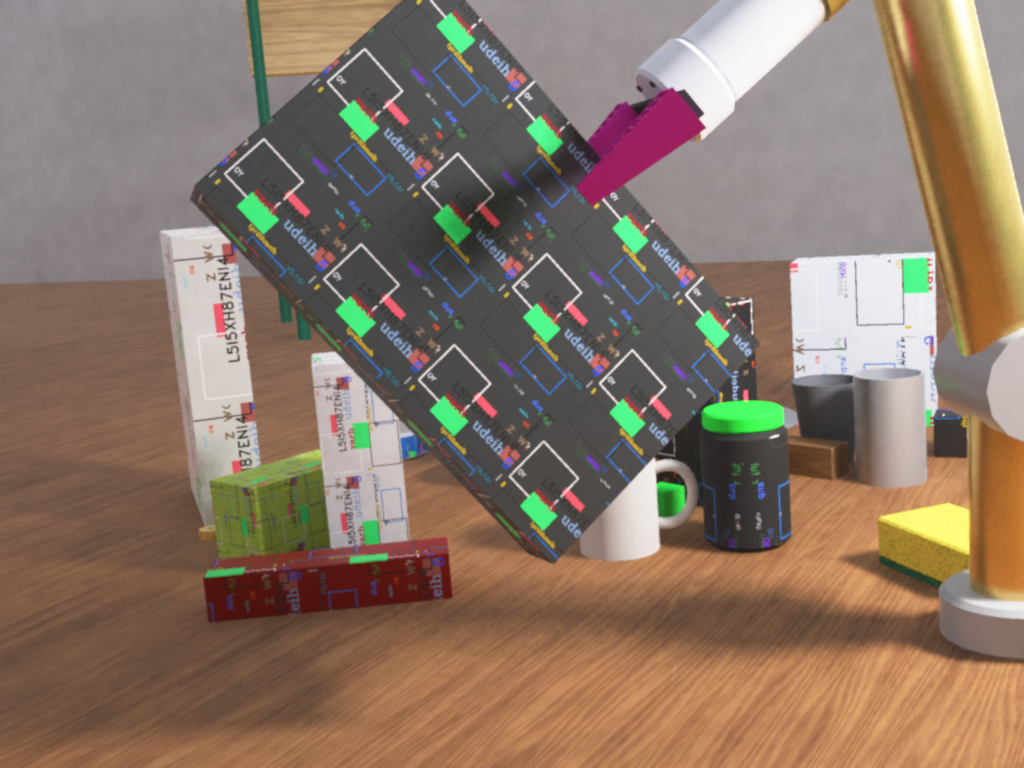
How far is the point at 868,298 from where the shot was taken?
1.49 meters

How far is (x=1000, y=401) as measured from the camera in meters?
0.80

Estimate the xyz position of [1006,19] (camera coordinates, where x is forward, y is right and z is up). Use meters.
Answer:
(3.280, 1.283, 0.946)

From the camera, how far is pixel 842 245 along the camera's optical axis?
359.6cm

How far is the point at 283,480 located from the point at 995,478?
0.61m

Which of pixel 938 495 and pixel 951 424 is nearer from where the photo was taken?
pixel 938 495

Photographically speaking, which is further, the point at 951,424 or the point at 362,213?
the point at 951,424

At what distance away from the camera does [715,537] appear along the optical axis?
1.09 meters

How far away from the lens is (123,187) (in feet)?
16.09

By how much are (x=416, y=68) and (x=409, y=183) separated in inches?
2.70

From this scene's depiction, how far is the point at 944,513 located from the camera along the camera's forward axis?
1023mm

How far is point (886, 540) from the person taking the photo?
3.344ft

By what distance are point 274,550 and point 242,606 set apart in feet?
0.40

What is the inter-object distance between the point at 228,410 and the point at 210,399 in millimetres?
21

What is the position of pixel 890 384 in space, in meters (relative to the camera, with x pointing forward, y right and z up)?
(1.231, 0.369, 0.000)

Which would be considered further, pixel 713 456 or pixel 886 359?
pixel 886 359

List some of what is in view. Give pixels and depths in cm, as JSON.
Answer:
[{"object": "box", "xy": [865, 316], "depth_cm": 149.6}, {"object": "block", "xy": [817, 457], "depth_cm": 130.1}]

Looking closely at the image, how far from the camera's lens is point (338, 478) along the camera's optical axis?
1.09m
